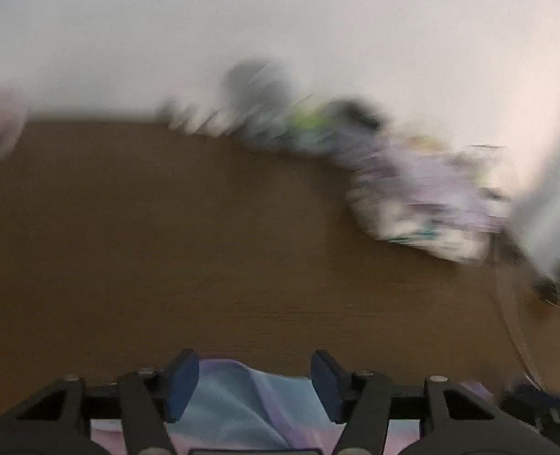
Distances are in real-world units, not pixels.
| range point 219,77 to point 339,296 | 36.7 cm |
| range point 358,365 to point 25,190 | 33.2 cm |
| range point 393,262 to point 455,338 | 10.1 cm |
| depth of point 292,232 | 31.9 cm |
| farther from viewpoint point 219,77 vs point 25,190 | point 219,77 |
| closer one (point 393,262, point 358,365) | point 358,365 |
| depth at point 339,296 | 27.9 cm |
